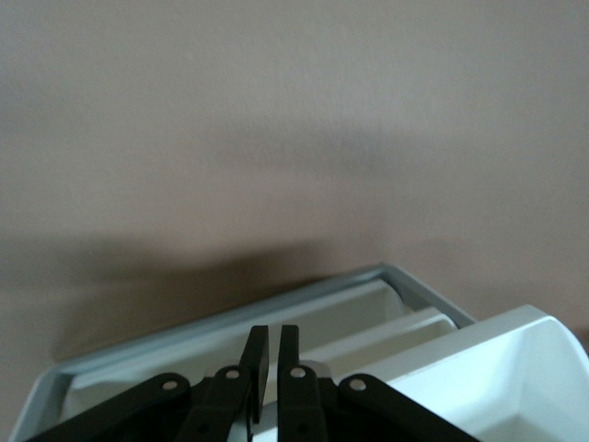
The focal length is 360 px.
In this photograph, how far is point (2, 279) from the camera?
0.736 feet

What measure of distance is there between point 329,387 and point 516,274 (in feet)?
1.180

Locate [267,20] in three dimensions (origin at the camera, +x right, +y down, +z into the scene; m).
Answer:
(-0.019, -0.132, 0.230)

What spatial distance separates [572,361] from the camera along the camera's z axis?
0.687 ft

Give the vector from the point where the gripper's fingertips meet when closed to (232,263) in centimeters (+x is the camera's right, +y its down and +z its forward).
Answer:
(-4.0, -3.2, 11.0)

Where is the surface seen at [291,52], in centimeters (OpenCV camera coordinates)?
(-0.4, -11.7, 24.1)

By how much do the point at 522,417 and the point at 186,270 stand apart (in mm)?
259

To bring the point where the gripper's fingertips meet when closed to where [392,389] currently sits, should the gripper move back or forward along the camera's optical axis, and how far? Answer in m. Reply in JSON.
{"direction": "back", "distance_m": 0.055}

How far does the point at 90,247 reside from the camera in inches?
9.29

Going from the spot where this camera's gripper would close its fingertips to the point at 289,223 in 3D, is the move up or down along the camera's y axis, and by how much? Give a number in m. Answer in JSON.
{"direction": "up", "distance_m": 0.064}

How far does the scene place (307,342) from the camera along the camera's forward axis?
0.915 ft

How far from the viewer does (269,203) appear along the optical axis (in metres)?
0.269

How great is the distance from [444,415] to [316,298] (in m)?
0.120

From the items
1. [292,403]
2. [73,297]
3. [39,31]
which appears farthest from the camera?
[73,297]

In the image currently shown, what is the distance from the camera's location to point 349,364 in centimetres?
22.2

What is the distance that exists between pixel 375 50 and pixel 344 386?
236 millimetres

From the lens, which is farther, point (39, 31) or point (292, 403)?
point (39, 31)

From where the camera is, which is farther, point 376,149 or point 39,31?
point 376,149

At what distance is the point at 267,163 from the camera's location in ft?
0.849

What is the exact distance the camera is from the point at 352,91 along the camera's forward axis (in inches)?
10.40

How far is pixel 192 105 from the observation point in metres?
0.230

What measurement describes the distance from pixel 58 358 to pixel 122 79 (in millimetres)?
198

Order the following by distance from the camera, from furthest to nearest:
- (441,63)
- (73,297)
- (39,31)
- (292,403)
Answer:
1. (441,63)
2. (73,297)
3. (39,31)
4. (292,403)

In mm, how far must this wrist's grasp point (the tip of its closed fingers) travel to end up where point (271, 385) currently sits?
65

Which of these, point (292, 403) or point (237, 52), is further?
point (237, 52)

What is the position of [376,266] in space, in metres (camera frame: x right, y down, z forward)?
(0.071, 0.037, 0.318)

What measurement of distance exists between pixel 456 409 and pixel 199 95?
26.7 centimetres
